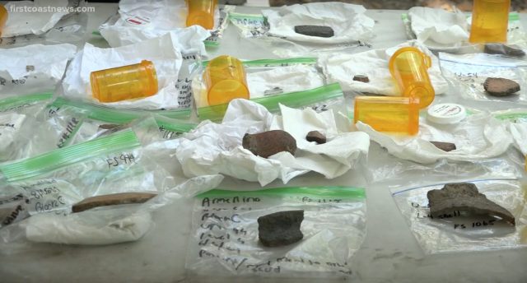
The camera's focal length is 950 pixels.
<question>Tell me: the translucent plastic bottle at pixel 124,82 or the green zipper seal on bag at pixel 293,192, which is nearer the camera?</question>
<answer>the green zipper seal on bag</answer>
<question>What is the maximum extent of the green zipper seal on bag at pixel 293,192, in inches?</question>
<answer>roughly 5.6in</answer>
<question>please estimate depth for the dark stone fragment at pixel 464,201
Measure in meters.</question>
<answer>roughly 0.773m</answer>
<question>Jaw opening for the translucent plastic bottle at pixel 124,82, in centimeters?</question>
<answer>roughly 3.3cm</answer>
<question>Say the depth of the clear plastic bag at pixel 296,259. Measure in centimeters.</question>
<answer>roughly 73.7cm</answer>
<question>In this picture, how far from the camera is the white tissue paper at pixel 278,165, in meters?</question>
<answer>roughly 0.800m</answer>
